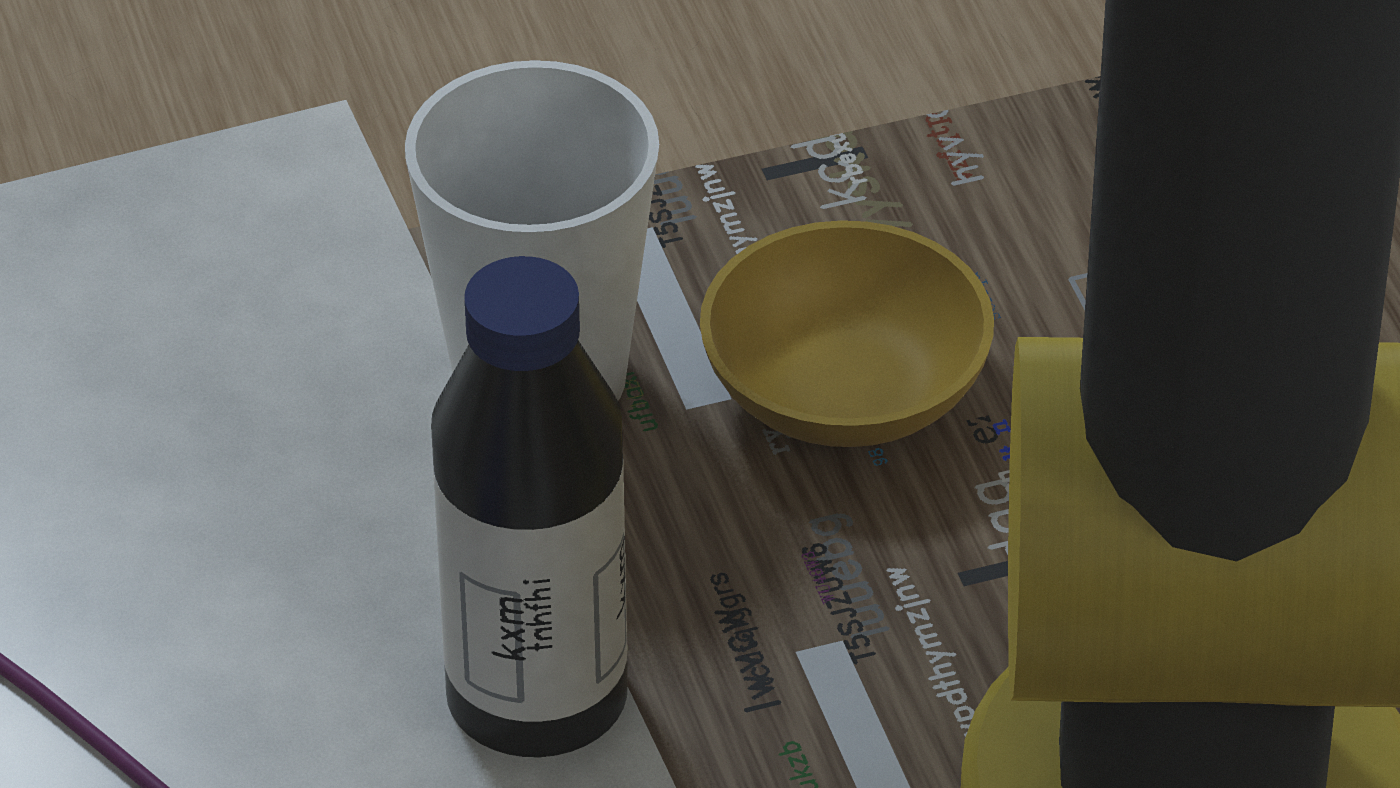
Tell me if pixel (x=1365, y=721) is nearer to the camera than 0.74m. No.
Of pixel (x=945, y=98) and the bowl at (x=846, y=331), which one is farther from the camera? I'd go with pixel (x=945, y=98).
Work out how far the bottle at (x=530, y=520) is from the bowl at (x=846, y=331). Straight line: 0.21m.
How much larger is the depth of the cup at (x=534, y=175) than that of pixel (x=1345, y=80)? 0.37m, approximately.
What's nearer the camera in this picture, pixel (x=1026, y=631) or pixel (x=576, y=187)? Pixel (x=1026, y=631), by the look of it.
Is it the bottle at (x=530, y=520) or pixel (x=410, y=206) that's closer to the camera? Closer: the bottle at (x=530, y=520)
